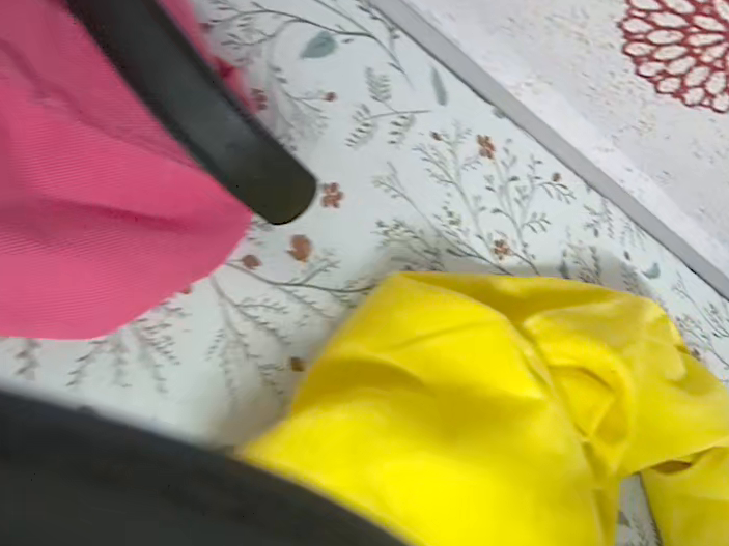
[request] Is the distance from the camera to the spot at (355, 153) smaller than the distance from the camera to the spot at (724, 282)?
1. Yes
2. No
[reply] 1
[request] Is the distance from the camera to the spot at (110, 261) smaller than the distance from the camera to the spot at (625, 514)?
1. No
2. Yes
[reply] 2
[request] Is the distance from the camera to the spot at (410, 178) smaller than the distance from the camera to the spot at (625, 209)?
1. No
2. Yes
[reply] 2
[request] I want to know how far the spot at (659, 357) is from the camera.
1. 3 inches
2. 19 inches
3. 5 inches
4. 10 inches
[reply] 2
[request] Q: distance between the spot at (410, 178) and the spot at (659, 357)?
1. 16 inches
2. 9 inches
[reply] 2
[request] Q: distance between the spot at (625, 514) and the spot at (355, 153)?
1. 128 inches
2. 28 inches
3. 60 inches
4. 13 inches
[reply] 4
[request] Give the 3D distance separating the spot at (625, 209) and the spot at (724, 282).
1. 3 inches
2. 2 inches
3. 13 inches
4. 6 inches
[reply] 4
